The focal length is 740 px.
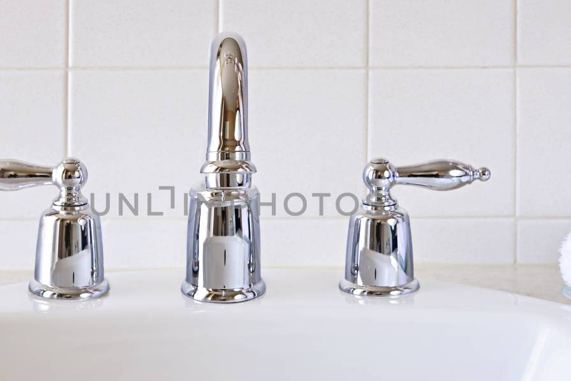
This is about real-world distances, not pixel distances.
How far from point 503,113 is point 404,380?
366 millimetres

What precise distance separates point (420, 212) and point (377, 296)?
0.67ft

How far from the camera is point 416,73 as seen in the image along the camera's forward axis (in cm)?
83

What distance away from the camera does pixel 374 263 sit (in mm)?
670

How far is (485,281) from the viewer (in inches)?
30.7

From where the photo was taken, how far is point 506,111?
0.84 metres

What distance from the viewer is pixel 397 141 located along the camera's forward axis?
833mm

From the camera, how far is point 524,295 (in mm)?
693

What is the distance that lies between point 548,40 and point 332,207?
0.30 meters

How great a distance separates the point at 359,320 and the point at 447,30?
38cm

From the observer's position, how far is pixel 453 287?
2.31ft

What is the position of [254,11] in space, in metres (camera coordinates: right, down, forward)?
(-0.04, -0.20, 0.82)

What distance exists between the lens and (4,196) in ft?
2.62

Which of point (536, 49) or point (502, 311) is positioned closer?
point (502, 311)

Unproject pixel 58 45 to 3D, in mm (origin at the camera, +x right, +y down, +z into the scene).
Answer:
(-251, -160, 801)

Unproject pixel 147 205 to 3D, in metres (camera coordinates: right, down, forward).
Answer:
(-0.15, 0.02, 0.81)

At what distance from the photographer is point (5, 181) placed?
1.98ft

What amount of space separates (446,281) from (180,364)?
0.98ft

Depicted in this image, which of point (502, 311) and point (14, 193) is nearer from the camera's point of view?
point (502, 311)

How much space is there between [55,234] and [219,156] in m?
0.16

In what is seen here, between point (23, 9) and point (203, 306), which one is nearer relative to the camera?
point (203, 306)
